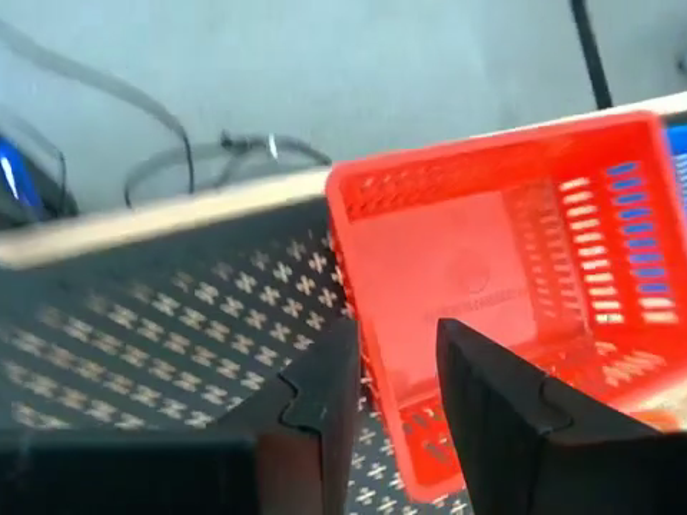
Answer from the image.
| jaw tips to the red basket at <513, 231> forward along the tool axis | 13.1 cm |
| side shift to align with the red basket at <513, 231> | 6.8 cm to the right |
